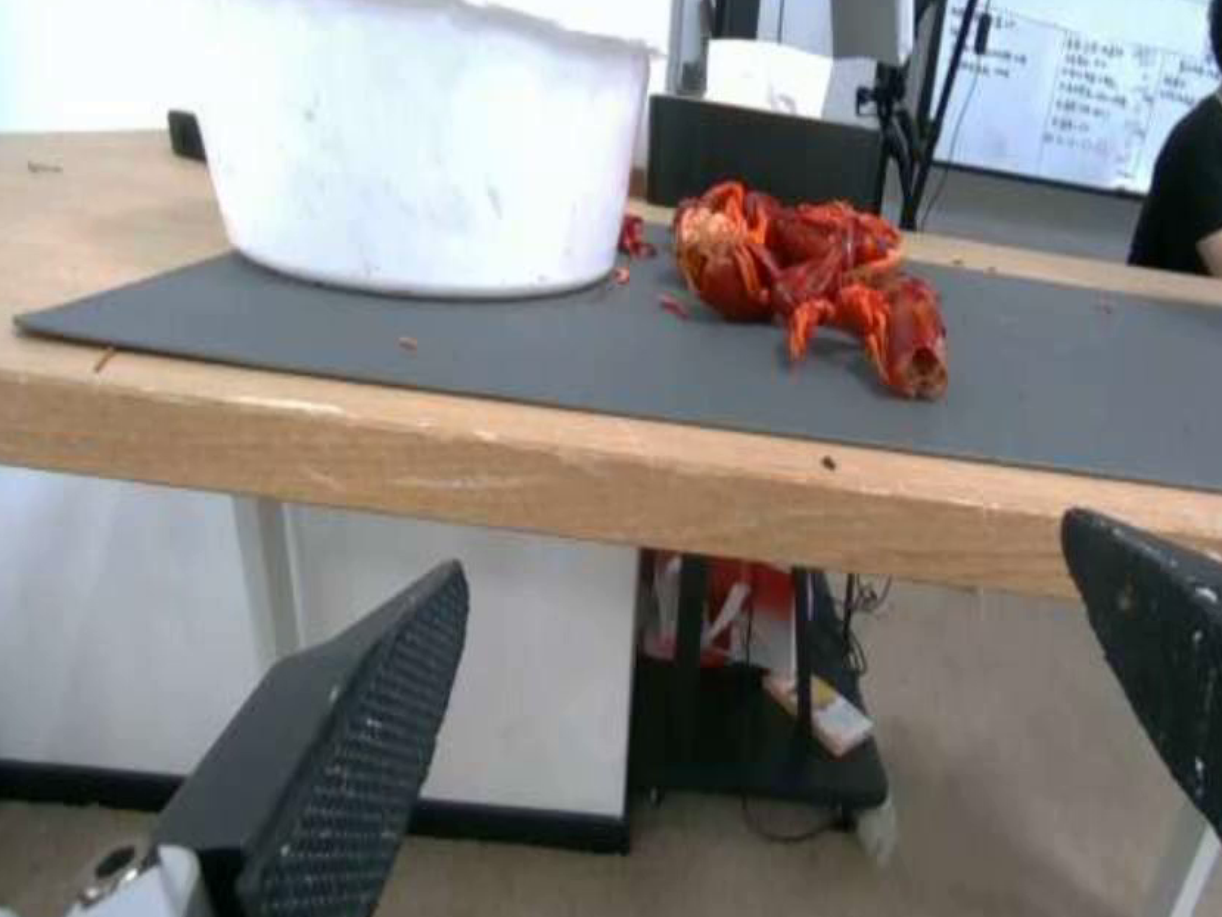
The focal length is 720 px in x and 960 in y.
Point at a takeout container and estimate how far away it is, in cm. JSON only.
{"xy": [417, 124], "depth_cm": 27.0}
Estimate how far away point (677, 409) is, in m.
0.23
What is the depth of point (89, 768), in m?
1.06
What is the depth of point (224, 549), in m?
0.96
